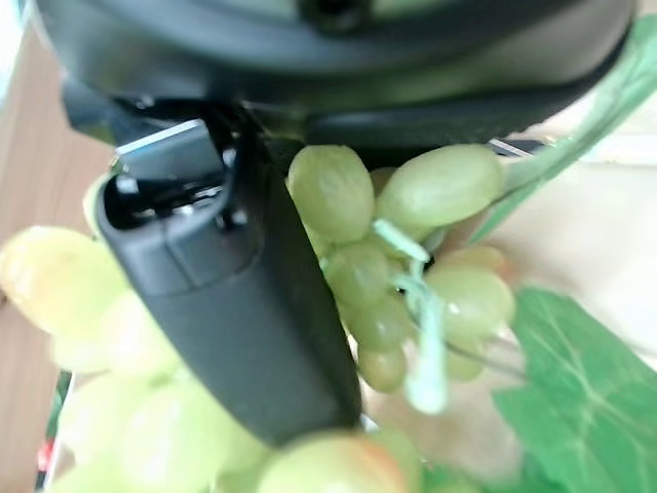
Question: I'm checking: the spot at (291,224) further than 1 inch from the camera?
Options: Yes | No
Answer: Yes

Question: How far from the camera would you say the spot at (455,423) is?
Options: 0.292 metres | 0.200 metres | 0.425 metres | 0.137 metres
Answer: 0.137 metres

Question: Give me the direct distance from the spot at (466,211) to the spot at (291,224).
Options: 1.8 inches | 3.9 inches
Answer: 1.8 inches

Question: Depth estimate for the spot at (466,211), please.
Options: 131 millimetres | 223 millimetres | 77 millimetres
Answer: 77 millimetres

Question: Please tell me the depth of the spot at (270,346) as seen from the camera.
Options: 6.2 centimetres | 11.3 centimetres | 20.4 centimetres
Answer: 6.2 centimetres

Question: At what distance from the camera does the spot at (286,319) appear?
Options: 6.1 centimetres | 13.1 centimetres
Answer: 6.1 centimetres

